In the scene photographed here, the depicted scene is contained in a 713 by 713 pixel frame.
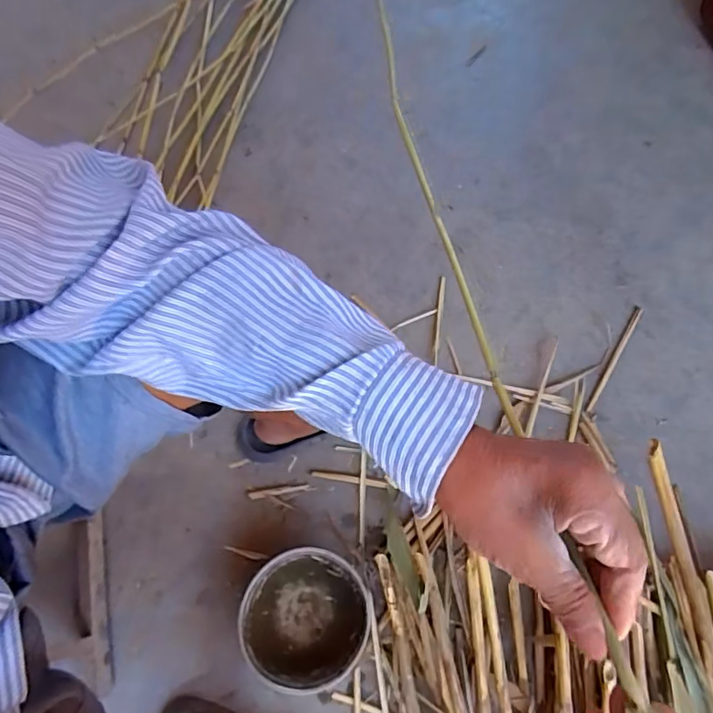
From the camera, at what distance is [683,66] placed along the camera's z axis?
3.891 feet

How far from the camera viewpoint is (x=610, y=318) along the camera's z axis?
0.923 metres

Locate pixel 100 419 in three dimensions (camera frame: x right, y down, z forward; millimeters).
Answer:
(-203, 50, 428)

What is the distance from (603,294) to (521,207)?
9.62 inches

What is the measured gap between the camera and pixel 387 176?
3.386 ft

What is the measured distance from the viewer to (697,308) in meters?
0.946

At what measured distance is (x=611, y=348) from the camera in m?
0.906

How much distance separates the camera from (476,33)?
1.218 m

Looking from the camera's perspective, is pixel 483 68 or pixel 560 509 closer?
pixel 560 509

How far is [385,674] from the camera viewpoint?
27.95 inches

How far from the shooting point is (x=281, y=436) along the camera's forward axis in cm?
77.4

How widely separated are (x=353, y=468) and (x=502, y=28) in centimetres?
110.5

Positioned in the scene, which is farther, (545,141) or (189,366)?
(545,141)

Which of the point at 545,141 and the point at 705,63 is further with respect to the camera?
the point at 705,63

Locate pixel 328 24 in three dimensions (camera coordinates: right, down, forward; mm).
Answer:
(-66, -831, 1301)

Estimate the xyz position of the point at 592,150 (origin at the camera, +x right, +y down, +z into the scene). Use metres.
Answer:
(0.509, -0.442, 1.089)

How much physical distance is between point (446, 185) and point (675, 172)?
1.649 ft

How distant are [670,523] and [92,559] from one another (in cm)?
75.7

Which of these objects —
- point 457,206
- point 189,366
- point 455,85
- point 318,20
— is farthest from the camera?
point 318,20

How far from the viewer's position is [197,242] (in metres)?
0.300

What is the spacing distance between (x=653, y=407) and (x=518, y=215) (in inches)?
17.54

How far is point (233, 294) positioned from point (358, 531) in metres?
0.567

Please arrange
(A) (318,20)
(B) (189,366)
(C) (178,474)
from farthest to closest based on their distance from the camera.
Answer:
(A) (318,20) → (C) (178,474) → (B) (189,366)
